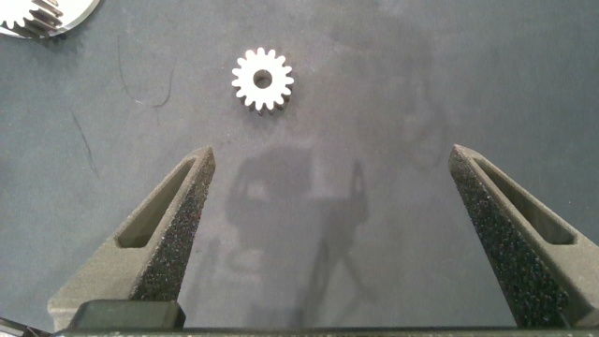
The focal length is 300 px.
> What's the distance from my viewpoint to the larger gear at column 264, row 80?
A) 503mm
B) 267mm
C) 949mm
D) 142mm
B
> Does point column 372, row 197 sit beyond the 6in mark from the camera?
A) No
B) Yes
B
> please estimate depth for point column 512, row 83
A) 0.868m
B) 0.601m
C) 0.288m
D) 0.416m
C
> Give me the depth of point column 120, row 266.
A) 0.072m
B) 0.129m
A
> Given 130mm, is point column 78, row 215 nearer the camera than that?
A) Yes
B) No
B
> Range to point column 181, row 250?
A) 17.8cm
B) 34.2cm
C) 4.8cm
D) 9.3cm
D
